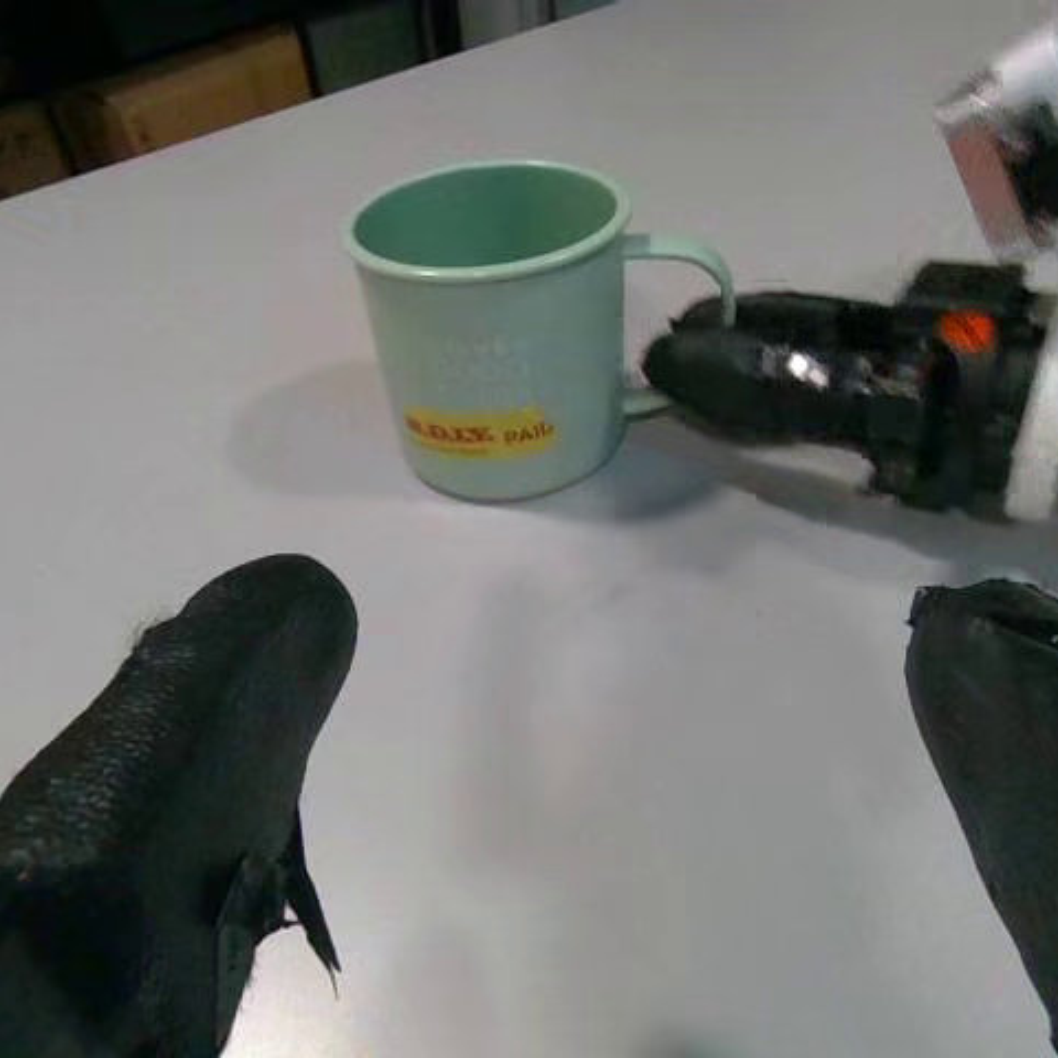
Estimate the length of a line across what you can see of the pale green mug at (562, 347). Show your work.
Physical size ≈ 10.3 cm
Edges: (511, 162), (596, 468)
Apparent size = √((596 − 511)² + (468 − 162)²) = 318 px
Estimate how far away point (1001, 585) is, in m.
0.088
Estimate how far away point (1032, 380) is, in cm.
22.1
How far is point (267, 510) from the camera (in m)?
0.303
